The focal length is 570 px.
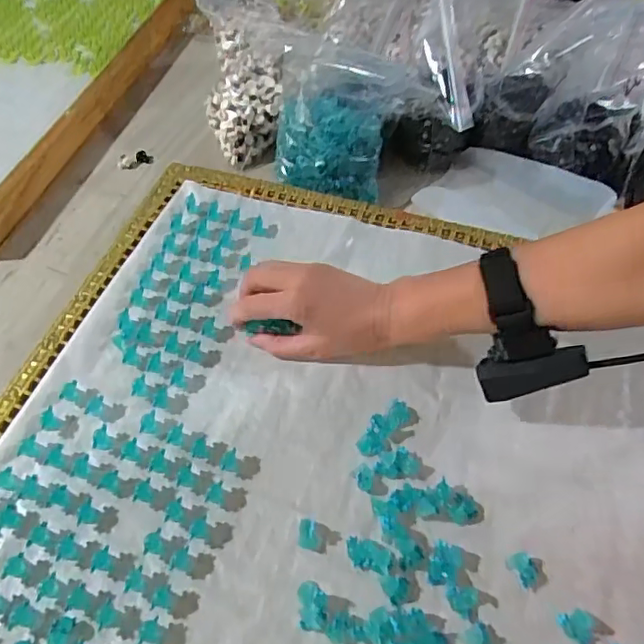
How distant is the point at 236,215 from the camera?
0.54 meters

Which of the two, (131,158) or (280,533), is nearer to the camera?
(280,533)

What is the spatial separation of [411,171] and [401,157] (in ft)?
0.07

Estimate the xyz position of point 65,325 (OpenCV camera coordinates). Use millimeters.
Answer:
(-226, 3, 472)

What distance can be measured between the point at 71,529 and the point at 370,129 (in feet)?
1.52

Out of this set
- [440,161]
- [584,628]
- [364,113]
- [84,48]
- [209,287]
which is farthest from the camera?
[84,48]

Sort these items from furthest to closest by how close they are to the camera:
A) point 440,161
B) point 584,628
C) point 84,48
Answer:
point 84,48 → point 440,161 → point 584,628

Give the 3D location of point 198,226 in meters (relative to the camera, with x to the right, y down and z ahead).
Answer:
(-0.123, -0.093, 0.536)

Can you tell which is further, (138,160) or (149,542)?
(138,160)

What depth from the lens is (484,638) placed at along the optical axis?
361mm

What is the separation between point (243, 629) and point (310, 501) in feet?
0.31

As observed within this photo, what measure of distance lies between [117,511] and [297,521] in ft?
0.42

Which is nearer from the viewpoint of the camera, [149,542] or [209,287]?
[149,542]

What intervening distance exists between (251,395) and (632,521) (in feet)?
0.91

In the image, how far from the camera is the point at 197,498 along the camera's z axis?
40.8 cm

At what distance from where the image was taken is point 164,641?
14.09 inches

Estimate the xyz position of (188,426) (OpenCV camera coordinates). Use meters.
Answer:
(-0.107, 0.081, 0.436)

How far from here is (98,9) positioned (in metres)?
0.78

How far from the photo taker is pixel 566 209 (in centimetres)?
60.3

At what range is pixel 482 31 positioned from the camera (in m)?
0.71

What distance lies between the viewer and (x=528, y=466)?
1.412 ft

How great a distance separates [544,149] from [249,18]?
0.35 m

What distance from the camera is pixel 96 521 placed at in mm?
392
